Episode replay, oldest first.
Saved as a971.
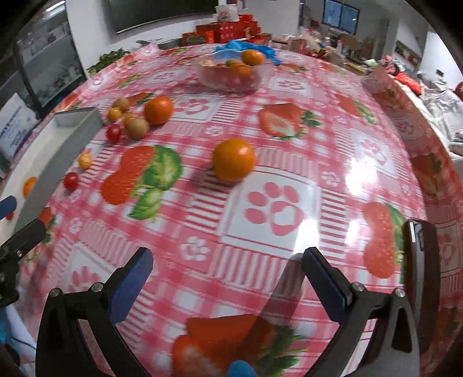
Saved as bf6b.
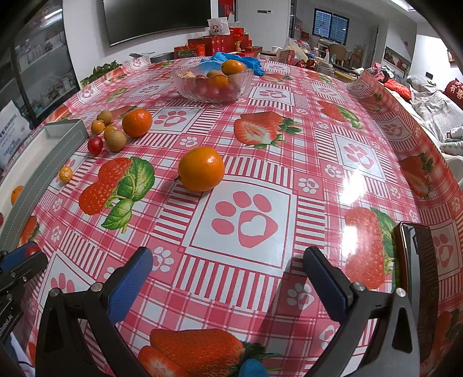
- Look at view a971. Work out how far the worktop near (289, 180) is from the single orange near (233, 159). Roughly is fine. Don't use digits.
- Six centimetres
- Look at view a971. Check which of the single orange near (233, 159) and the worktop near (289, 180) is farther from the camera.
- The worktop
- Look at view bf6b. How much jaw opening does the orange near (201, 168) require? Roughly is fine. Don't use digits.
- Four centimetres
